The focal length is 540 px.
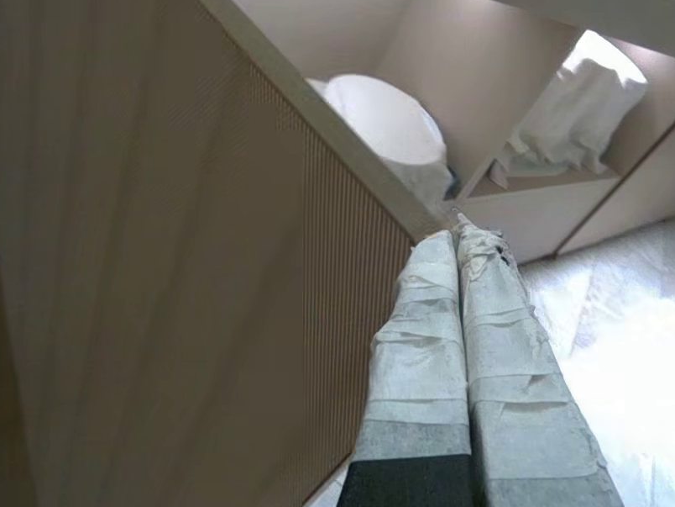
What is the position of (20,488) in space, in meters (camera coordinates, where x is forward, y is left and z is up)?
(0.628, 0.342, -0.256)

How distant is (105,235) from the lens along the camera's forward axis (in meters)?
0.294

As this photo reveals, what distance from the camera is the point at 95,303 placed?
328mm

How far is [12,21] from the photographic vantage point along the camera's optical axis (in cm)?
31.1

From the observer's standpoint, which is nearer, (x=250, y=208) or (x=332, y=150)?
(x=332, y=150)

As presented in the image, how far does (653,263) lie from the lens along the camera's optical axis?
2.135 m

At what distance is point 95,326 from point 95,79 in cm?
15.0

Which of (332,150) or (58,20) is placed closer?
(332,150)

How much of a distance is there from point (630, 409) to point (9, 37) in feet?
5.175

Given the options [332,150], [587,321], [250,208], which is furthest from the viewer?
[587,321]

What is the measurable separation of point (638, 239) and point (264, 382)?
2.476 metres

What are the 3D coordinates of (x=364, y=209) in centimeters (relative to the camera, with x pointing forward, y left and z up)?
(15.4, -0.8, 1.2)

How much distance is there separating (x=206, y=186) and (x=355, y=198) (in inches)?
3.02

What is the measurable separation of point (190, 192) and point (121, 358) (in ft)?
0.477

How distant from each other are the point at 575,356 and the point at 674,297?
80.2 cm

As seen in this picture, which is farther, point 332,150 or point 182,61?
point 182,61

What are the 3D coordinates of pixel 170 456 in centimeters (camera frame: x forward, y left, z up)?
(30.6, 9.0, -11.1)

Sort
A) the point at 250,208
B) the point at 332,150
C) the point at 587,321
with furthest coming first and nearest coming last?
the point at 587,321, the point at 250,208, the point at 332,150

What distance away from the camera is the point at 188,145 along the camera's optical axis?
0.213 meters

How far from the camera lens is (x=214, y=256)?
21.9 cm

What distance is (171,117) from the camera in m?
0.217

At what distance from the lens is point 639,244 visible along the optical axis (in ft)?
7.293

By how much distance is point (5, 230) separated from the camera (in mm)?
425
